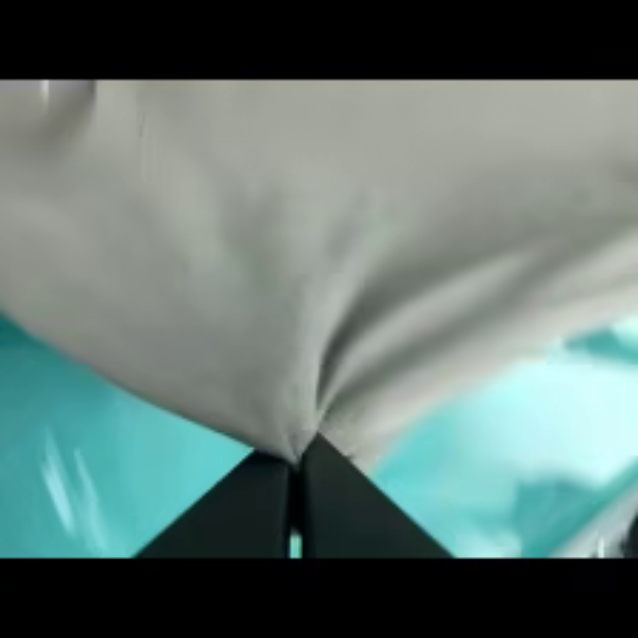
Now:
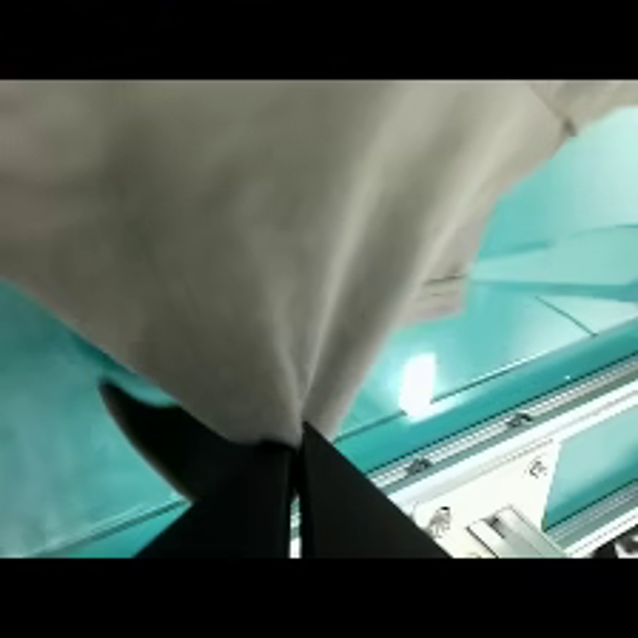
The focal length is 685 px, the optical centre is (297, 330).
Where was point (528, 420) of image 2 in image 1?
out of view
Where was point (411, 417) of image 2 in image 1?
out of view
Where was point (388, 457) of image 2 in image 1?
out of view
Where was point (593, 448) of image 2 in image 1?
out of view
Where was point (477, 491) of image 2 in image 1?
out of view
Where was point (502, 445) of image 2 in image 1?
out of view
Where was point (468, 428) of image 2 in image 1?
out of view
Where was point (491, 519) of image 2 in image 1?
out of view
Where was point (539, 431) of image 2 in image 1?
out of view
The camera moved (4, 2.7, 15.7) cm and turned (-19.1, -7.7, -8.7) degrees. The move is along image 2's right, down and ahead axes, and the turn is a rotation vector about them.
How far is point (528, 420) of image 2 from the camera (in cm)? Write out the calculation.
Match in image 1: out of view, so can't triangulate
Depth by eye ≈ 38.2 cm
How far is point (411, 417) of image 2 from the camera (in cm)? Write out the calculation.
Match in image 1: out of view, so can't triangulate
Depth by eye ≈ 33.9 cm
